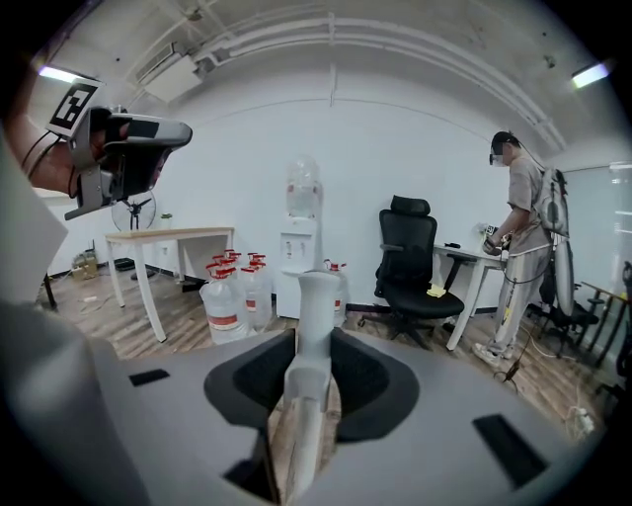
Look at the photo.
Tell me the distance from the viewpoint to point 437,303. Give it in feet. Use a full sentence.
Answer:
The z-distance from the camera to point 437,303 is 2.2 ft.
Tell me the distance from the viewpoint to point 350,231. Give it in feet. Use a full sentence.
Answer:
The z-distance from the camera to point 350,231 is 4.2 ft.
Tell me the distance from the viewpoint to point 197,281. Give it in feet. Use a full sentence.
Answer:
The z-distance from the camera to point 197,281 is 5.3 ft.
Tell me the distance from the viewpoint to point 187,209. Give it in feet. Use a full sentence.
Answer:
The z-distance from the camera to point 187,209 is 4.8 ft.
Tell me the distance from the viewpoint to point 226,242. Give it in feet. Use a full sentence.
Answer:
The z-distance from the camera to point 226,242 is 4.7 ft.
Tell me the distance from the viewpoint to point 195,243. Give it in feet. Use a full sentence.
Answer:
The z-distance from the camera to point 195,243 is 5.0 ft.
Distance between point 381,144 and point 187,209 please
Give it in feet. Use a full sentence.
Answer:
The segment joining point 381,144 and point 187,209 has a length of 7.4 ft.
